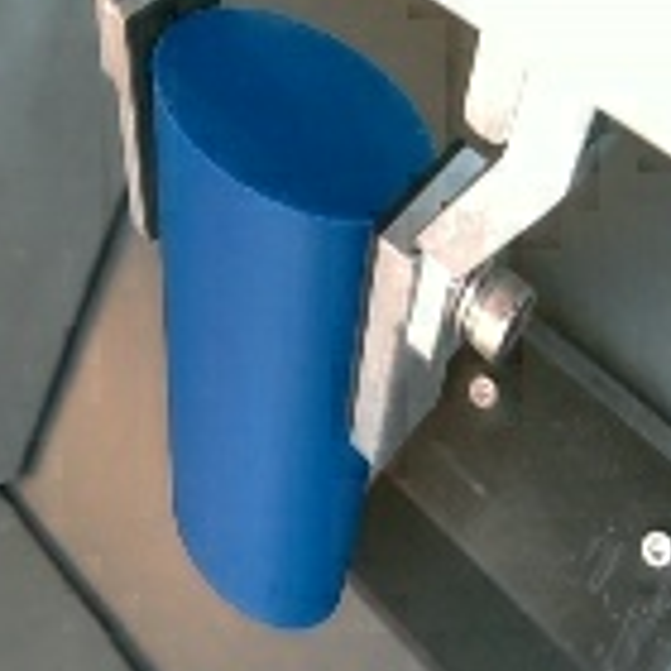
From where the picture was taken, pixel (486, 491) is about 30.9 cm away.
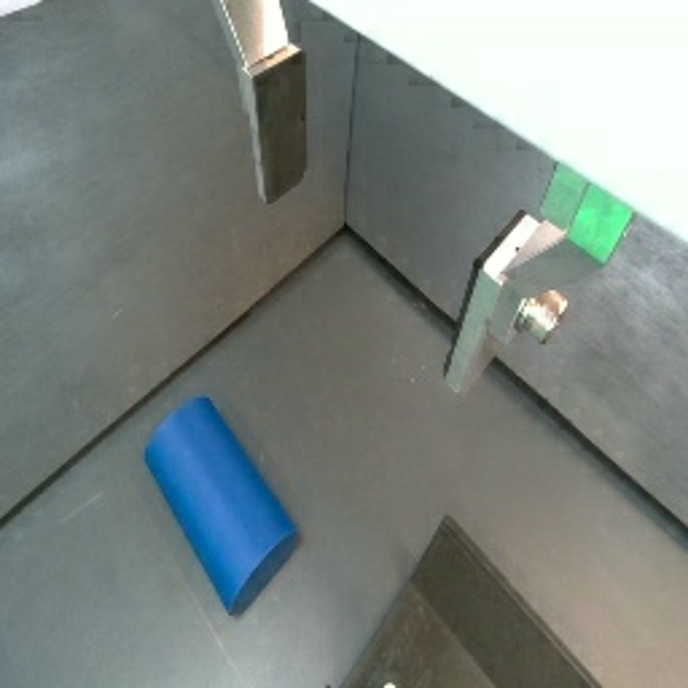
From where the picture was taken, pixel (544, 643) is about 22.1 cm away.
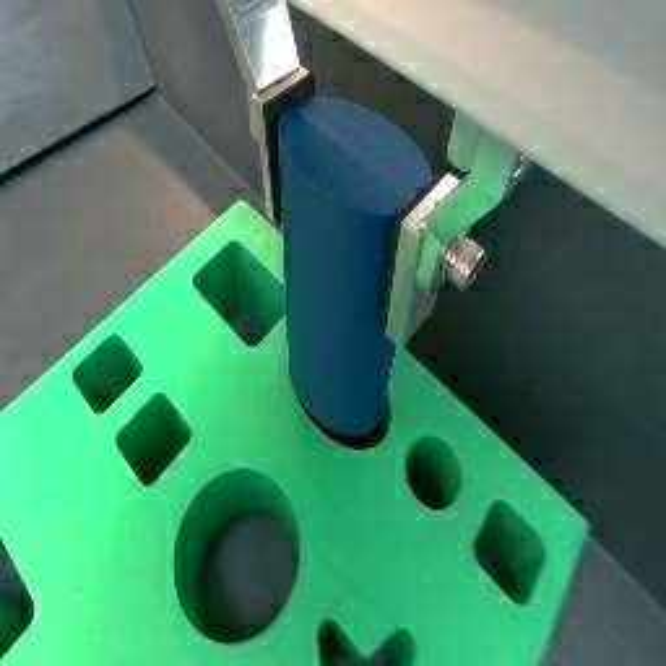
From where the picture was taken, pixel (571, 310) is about 20.1 cm away.
